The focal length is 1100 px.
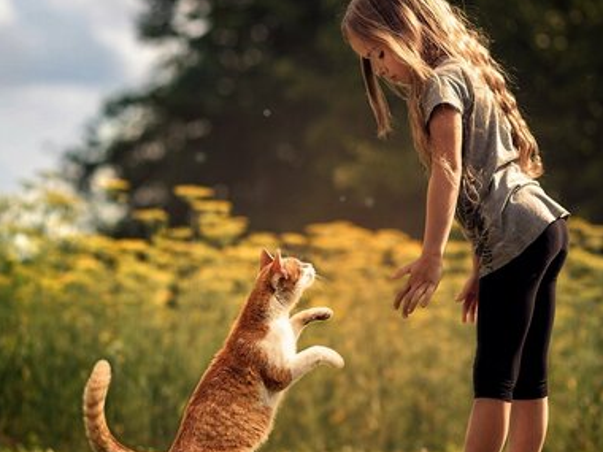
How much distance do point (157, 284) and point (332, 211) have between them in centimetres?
1649

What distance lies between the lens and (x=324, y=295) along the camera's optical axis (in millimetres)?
9737

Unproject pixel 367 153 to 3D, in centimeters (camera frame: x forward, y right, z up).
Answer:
(2135, 127, 141)

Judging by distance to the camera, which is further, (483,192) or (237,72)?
(237,72)

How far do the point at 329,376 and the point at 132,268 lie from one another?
1.78 metres

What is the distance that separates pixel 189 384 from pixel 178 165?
794 inches

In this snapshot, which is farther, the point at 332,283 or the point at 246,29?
the point at 246,29

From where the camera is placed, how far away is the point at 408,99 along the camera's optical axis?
454 centimetres

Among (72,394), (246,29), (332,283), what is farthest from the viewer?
(246,29)

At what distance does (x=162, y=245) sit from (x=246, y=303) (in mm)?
4348

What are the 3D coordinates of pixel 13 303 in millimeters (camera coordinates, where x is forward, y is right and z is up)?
(8440, -2225, -601)

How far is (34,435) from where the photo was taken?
7730 millimetres

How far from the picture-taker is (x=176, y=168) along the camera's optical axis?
27.8 m

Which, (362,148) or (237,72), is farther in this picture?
(237,72)

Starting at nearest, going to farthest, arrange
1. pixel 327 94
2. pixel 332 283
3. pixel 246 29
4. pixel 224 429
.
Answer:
pixel 224 429
pixel 332 283
pixel 327 94
pixel 246 29

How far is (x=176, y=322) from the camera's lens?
877cm

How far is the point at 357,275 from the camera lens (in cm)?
976

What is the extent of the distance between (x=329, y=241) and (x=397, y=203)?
14087 mm

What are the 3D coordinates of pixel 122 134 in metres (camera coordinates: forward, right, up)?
(30.35, -4.94, 2.55)

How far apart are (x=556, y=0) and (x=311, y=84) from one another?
258 inches

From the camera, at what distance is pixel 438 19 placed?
4601mm

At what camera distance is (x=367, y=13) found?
4.51m

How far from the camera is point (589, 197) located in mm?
19396
